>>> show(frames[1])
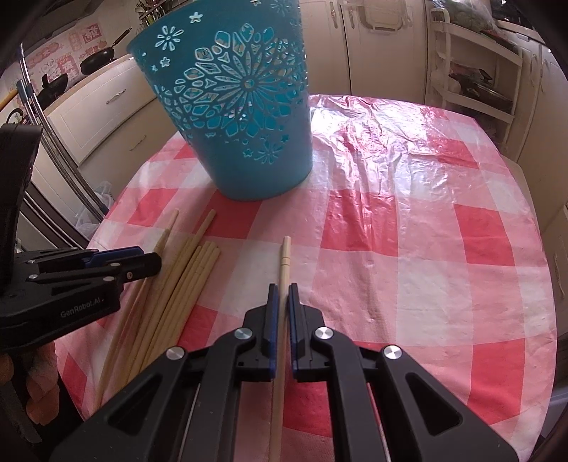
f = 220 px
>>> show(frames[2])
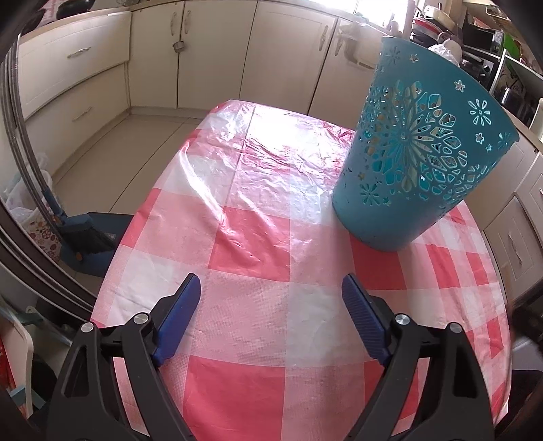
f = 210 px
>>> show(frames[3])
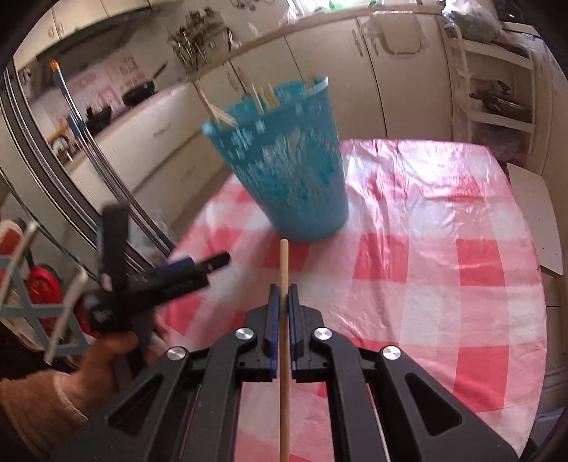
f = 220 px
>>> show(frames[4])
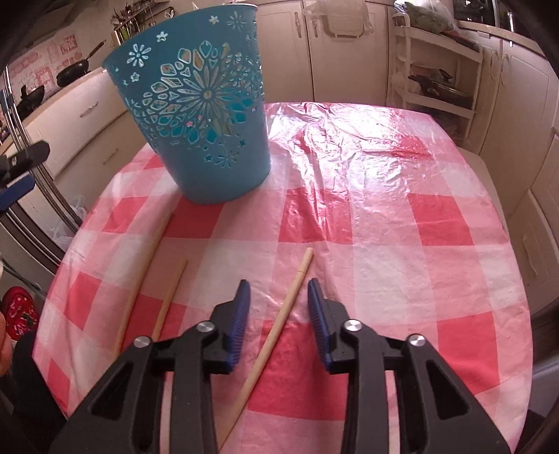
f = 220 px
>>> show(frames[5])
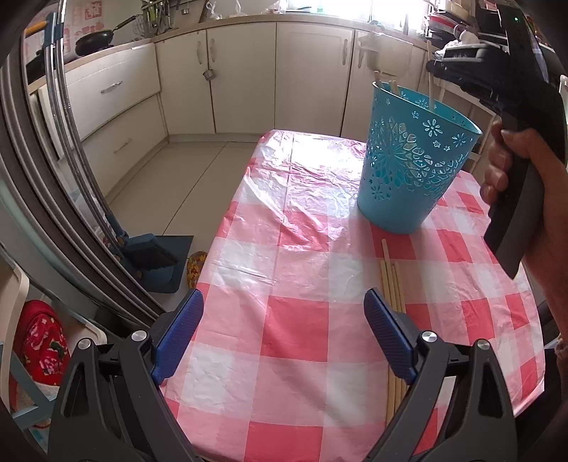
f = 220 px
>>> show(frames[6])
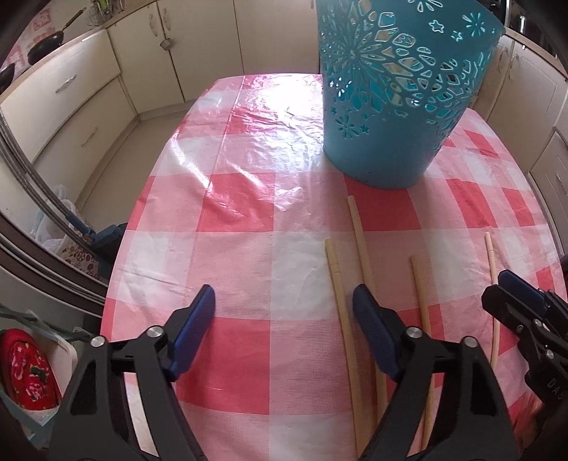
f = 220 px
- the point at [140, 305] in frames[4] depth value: 13.5 cm.
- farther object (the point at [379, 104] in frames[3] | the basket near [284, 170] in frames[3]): The point at [379, 104] in frames[3].
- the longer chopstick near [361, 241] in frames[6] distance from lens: 13.9 cm.
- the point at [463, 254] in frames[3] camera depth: 16.4 cm.
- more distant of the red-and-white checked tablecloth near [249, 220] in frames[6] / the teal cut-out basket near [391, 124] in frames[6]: The red-and-white checked tablecloth.
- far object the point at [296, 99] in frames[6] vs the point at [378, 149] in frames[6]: The point at [296, 99] in frames[6].
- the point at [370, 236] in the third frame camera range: 22.6 cm.
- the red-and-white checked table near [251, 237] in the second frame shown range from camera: 15.2 cm.
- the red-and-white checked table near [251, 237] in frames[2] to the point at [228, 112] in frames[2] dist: 20.8 cm.
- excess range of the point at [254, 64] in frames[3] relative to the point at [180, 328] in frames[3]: 67.5 cm.
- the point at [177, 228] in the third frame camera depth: 126.8 cm.
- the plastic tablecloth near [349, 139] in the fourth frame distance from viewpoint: 22.6 cm.
